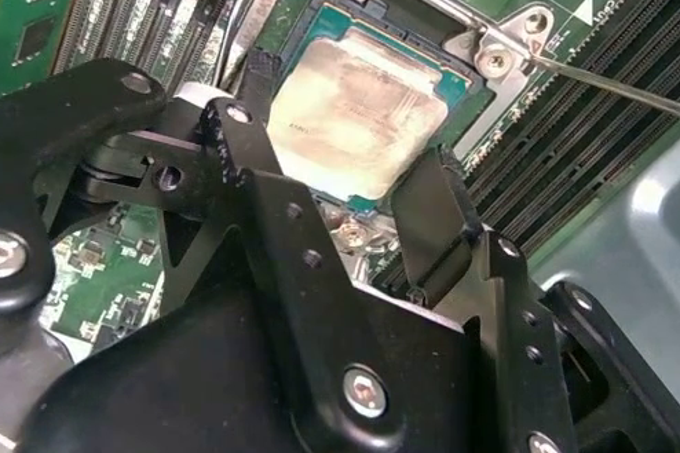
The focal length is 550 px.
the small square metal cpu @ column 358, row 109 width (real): 4.3 cm
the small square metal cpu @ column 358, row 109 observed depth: 14.6 cm
